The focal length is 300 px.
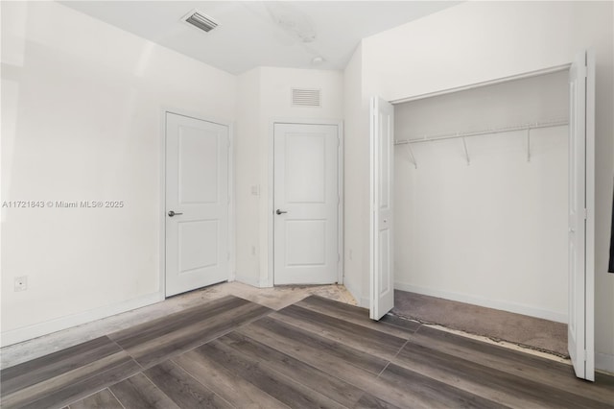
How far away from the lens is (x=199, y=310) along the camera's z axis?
3055 mm

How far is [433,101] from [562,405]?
2.86m

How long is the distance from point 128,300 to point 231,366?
5.41 feet

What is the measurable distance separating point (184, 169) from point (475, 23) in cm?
320

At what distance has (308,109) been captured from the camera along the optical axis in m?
3.87

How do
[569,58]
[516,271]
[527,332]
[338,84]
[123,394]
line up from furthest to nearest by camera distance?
[338,84]
[516,271]
[527,332]
[569,58]
[123,394]

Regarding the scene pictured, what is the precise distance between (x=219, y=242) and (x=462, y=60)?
331 centimetres

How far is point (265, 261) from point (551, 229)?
305 centimetres

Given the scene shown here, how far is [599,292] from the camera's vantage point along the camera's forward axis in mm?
1992

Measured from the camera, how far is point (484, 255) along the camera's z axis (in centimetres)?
314

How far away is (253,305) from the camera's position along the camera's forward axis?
3188mm

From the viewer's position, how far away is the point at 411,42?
279 cm

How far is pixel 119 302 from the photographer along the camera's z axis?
2.98 m

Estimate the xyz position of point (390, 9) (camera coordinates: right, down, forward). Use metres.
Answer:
(0.74, -1.71, 2.62)

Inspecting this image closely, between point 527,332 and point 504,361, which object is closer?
point 504,361

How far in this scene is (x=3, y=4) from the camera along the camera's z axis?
7.60 feet

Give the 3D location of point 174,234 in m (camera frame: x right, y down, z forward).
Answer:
(-1.53, 0.35, 3.44)

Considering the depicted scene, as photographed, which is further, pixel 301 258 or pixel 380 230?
pixel 301 258

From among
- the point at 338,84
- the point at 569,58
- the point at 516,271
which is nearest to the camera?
the point at 569,58

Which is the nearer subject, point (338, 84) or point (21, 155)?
point (21, 155)

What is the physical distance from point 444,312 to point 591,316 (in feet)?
4.21

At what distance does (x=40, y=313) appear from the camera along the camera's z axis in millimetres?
2504

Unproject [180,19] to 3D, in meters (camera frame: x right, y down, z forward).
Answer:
(-1.19, -1.75, 2.82)
